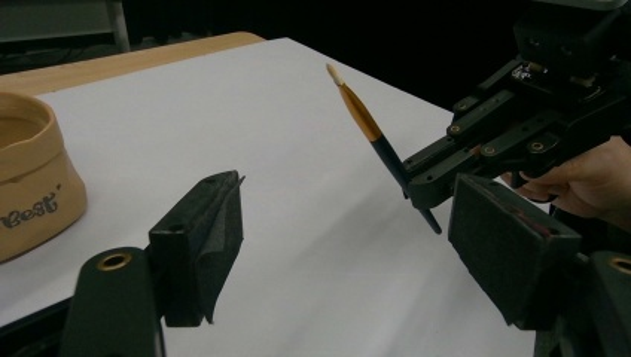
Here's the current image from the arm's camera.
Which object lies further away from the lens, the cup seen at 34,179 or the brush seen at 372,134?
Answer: the cup
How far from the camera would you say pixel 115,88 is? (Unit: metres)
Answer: about 0.372 metres
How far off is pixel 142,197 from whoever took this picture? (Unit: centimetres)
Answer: about 26.1 centimetres
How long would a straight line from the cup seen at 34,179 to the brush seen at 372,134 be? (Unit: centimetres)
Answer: about 19.7 centimetres
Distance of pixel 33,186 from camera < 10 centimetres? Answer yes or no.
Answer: no
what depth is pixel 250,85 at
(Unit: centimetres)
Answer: about 44.0 centimetres
